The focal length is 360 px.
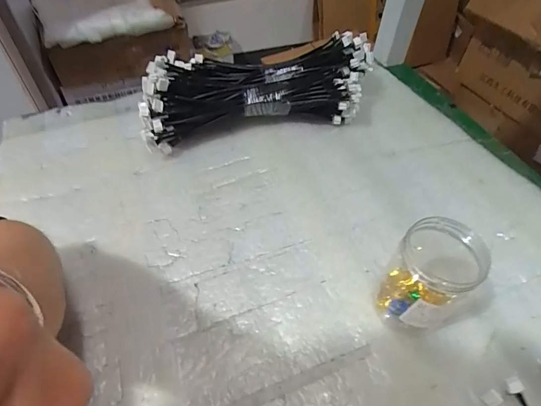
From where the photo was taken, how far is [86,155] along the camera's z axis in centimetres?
42.7

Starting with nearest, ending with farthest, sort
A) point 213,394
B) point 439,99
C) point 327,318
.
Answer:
point 213,394
point 327,318
point 439,99

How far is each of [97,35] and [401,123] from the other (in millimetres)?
1187

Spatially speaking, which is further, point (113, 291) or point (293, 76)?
point (293, 76)

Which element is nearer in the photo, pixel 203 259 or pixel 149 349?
pixel 149 349

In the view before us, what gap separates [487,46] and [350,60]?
123.9 cm

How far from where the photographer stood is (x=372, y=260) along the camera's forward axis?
0.346 m

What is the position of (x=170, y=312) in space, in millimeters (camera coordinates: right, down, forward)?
(-85, 93, 304)

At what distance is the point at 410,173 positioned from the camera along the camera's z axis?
16.76 inches

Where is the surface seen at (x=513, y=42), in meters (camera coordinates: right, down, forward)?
(0.853, -0.562, 1.261)

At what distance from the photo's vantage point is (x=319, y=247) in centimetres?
35.1

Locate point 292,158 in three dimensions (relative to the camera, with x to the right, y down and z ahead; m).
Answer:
(0.026, -0.053, 0.430)

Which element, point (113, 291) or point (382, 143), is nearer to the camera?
point (113, 291)

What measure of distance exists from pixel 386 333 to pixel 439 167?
0.229m

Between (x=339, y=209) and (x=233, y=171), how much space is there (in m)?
0.128

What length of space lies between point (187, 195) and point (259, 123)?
0.459ft

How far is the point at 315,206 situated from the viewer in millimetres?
383

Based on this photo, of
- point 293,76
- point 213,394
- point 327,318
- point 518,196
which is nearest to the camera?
point 213,394

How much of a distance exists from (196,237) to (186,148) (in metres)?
0.133

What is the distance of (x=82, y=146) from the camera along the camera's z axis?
436mm

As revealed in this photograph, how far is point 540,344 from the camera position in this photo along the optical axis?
29.7 centimetres

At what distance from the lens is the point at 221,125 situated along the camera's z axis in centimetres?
43.9

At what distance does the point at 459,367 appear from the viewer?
0.937 ft
